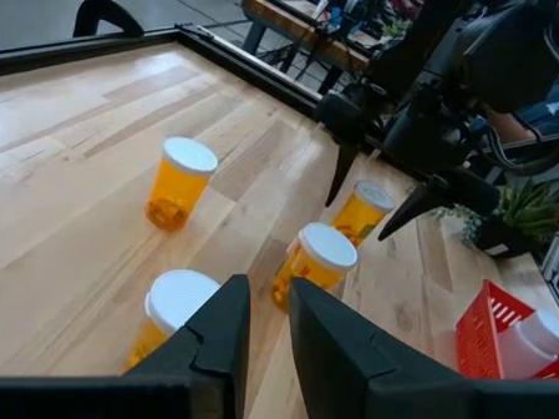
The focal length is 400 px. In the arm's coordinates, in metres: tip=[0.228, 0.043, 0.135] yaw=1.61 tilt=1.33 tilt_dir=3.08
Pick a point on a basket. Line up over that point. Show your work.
Basket: at (503, 309)
Spot straight below the gripper: below the picture
Gap right in the picture ≈ 0.314 m
Gap up in the picture ≈ 0.197 m
Picture right, in the arm's axes = (cos(yaw), sin(yaw)) = (cos(1.61), sin(1.61)) = (-0.039, 0.999)
Picture up, in the arm's axes = (-sin(yaw), cos(yaw)) = (-0.999, -0.039)
Move = gap right * picture right + gap up * picture up = 0.314 * (-0.039, 0.999) + 0.197 * (-0.999, -0.039) = (-0.209, 0.306) m
Target = tip + move = (0.228, 0.043) + (-0.209, 0.306) = (0.019, 0.349) m
Distance to move = sqrt((-0.209)^2 + 0.306^2) = 0.371 m
Lined up before moving (within 0.02 m)? 0.371 >= 0.02, so no
